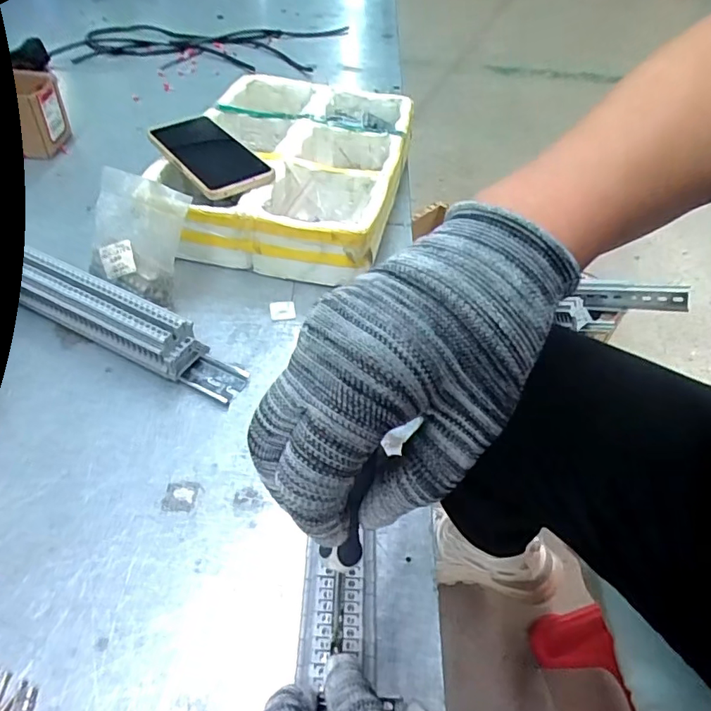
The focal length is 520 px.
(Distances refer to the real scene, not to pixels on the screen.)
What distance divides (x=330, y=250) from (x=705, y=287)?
43.79 inches

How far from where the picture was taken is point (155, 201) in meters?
0.473

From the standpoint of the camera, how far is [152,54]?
978 mm

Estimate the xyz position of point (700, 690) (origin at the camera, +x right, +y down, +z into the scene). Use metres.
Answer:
(0.259, 0.251, 0.388)

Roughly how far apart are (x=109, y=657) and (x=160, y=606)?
1.45 inches

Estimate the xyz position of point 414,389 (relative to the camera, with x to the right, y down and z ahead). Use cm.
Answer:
(1.8, 1.1, 16.2)

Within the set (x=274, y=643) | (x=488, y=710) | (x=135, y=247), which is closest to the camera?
(x=274, y=643)

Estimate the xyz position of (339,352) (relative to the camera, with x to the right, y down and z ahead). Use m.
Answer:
(-0.005, -0.001, 0.162)

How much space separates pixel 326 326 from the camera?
169mm

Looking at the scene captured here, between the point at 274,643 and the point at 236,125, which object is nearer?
the point at 274,643

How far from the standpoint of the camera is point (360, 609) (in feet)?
0.949

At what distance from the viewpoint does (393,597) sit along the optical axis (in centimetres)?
34.0

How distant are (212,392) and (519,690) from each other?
0.581 m

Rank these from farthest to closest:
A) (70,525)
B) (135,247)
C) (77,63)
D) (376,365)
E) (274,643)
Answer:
1. (77,63)
2. (135,247)
3. (70,525)
4. (274,643)
5. (376,365)

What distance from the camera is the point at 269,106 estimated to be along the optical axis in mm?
748

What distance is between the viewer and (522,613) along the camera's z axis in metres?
0.729

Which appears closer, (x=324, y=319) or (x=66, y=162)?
(x=324, y=319)

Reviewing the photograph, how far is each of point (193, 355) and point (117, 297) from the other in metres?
0.083

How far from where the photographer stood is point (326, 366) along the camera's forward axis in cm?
16.5

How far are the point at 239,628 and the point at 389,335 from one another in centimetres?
25.2

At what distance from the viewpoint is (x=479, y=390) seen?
6.91 inches

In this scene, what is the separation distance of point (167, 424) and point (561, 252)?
34.0 centimetres

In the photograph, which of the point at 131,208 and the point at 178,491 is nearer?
the point at 178,491
